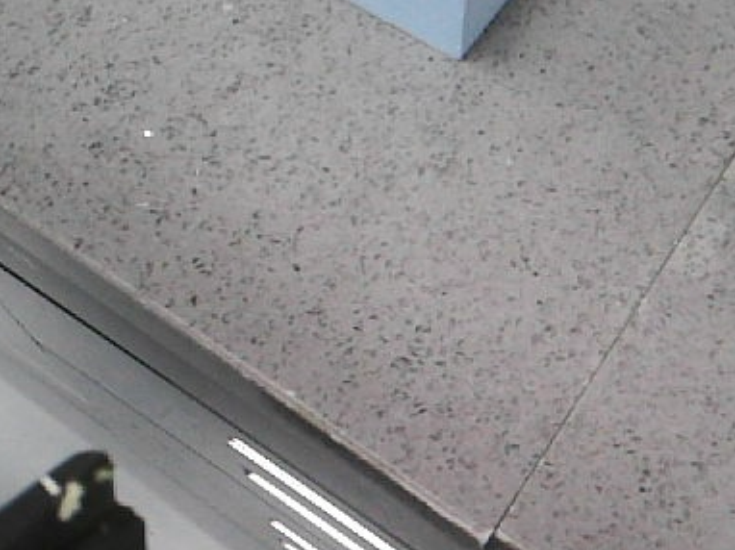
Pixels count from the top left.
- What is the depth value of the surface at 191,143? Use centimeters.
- Depth: 34.3 centimeters.
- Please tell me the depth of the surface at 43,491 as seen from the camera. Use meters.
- Estimated at 0.104 meters.
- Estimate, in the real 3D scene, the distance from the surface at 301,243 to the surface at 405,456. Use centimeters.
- Looks like 8.2 centimeters.
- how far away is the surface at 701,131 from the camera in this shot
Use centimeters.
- Approximately 34.4 centimeters.
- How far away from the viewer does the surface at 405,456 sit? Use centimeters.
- Roughly 29.4 centimeters.
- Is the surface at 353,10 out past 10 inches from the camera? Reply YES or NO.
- YES
